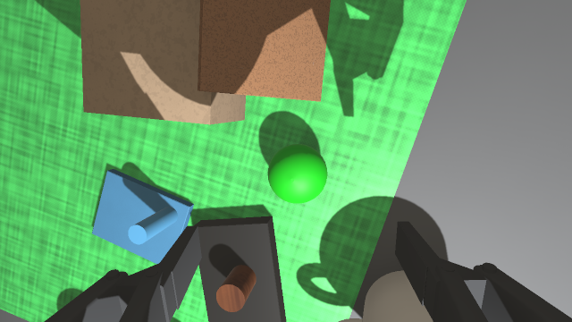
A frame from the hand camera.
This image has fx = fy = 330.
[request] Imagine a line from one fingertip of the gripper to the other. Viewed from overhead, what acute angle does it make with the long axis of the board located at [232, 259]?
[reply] 85 deg
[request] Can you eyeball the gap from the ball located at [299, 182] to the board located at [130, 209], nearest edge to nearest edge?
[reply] 8 cm
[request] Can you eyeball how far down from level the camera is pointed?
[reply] 76 deg
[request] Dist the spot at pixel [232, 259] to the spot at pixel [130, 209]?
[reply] 10 cm
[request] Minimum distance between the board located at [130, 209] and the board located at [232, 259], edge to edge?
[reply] 1 cm
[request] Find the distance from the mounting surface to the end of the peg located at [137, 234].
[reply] 4 cm
